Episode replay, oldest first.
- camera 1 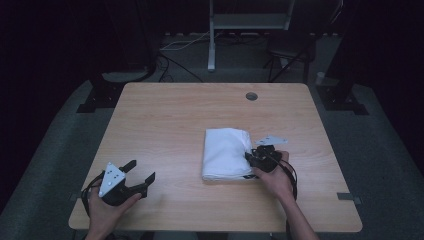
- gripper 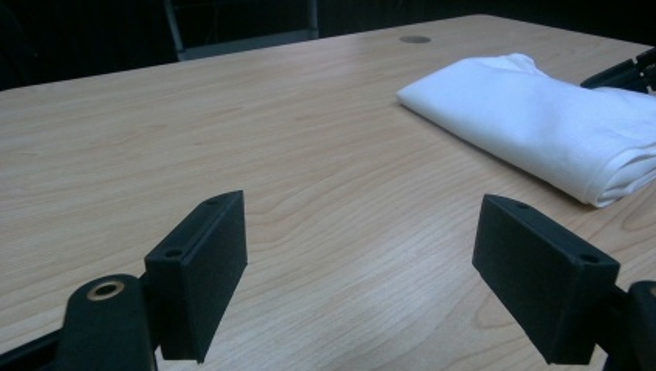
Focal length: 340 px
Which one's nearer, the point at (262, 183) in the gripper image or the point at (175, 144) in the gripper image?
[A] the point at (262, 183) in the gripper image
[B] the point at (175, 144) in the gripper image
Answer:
A
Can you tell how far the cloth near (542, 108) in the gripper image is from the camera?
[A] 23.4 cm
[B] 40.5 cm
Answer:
A
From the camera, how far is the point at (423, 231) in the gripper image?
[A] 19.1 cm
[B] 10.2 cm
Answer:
A
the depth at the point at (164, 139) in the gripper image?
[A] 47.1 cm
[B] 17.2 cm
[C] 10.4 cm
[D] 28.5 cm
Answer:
D
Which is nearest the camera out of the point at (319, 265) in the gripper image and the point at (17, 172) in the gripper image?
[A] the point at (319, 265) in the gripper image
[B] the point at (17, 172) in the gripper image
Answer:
A
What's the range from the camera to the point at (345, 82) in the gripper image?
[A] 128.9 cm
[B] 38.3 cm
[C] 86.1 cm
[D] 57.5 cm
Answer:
B
